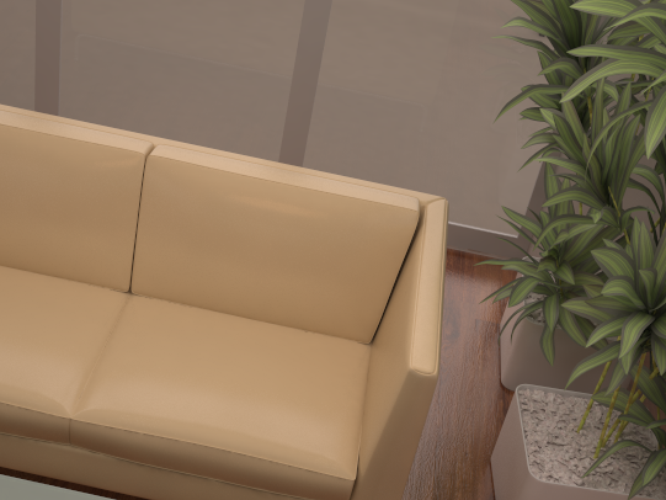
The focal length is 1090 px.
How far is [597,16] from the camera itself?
3040 millimetres

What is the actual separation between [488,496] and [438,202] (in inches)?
37.0

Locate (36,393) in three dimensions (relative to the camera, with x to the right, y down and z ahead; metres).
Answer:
(-0.78, 0.38, 2.82)

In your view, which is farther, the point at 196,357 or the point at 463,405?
the point at 463,405

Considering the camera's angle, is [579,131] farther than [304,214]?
No

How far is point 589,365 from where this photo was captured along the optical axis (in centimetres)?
279

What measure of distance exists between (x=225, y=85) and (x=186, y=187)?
1.26 m

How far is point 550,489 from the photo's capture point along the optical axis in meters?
3.06

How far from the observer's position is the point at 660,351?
267cm

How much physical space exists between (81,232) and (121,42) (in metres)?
1.29

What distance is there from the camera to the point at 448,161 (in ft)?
14.3

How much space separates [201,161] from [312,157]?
4.31 ft

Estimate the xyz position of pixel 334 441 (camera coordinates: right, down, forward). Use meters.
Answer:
(0.00, 0.51, 2.88)

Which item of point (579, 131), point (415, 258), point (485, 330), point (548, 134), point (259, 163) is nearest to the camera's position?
point (579, 131)

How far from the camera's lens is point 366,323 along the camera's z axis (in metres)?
3.25

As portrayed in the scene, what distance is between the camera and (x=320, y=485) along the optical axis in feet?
9.21

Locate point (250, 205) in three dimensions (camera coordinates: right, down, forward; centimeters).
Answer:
(-24, -13, 312)

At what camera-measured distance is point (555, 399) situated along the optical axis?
341cm

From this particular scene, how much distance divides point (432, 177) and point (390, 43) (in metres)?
0.59

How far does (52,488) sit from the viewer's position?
7.79ft

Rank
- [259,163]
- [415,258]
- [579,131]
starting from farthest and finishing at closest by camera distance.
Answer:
[259,163], [415,258], [579,131]

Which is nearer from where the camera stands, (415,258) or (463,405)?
(415,258)

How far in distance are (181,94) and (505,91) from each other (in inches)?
49.6
